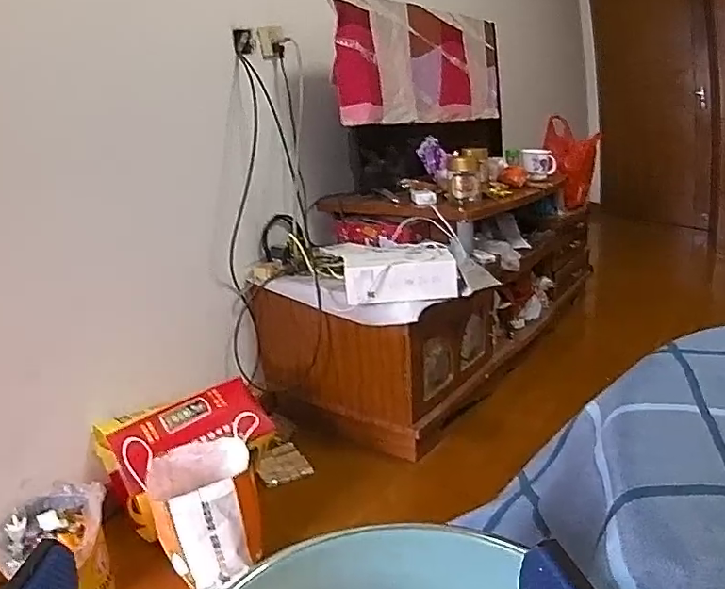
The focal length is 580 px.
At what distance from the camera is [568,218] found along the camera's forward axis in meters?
2.064

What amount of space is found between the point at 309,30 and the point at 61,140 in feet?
2.709

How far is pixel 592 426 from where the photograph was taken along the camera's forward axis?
46.2cm

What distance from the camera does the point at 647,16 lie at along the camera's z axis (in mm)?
3364

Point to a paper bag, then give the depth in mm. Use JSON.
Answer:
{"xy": [208, 523], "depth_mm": 931}

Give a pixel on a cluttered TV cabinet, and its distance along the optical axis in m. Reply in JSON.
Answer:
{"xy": [392, 363], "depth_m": 1.305}

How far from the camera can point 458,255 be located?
1.449m

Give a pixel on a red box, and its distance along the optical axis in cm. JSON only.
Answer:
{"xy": [185, 419], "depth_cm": 115.5}

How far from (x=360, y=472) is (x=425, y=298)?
1.474 feet

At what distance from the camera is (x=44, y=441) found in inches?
42.90

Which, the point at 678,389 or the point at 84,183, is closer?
the point at 678,389

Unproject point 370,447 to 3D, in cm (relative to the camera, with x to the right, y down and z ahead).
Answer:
(2.2, 38.2, 143.5)

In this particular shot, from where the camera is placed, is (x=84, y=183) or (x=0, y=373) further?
(x=84, y=183)

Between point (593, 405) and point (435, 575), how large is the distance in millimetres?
242

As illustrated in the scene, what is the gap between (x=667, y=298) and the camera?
243.5 cm

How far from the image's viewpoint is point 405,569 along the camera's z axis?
0.334 meters

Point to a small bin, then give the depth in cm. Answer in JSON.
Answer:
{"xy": [93, 571], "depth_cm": 88.7}

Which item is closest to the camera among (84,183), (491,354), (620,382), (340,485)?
(620,382)

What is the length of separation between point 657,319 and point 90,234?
2083 mm

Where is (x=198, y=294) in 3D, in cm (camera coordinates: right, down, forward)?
(-39.9, -0.5, 139.1)

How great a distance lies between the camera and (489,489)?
1262 millimetres
